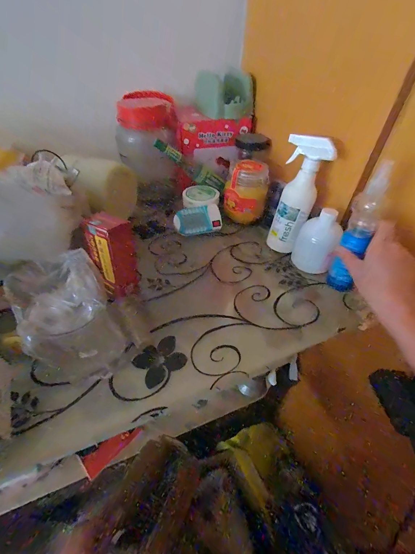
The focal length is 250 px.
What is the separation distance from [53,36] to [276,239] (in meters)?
0.537

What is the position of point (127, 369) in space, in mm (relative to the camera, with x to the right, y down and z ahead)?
(-120, 139, 370)

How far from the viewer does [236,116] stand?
25.21 inches

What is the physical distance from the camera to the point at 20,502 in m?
0.289

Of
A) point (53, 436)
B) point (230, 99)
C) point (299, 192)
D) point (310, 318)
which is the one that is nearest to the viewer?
point (53, 436)

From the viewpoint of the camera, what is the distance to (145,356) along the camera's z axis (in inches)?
15.13

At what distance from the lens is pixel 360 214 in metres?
0.367

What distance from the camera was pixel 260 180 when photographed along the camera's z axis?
56.8 centimetres

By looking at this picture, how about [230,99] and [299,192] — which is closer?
[299,192]

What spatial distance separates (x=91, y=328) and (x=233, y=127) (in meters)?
0.599

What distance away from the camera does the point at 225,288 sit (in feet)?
1.585

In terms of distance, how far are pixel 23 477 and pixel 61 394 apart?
92 millimetres

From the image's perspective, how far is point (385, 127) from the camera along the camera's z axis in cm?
38.1

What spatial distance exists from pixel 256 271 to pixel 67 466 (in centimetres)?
43.4

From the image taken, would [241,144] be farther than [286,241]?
Yes

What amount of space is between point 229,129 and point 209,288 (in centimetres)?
44.7

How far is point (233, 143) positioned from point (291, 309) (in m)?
0.484

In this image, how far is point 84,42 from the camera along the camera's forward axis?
47.1 centimetres

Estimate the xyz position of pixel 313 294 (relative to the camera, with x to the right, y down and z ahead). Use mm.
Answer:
(205, 34, 477)

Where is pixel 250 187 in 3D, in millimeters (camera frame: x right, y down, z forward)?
(102, -211, 579)

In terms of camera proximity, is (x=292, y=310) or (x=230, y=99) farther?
(x=230, y=99)

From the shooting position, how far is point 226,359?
380 millimetres

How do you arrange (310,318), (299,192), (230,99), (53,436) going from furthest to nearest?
1. (230,99)
2. (299,192)
3. (310,318)
4. (53,436)
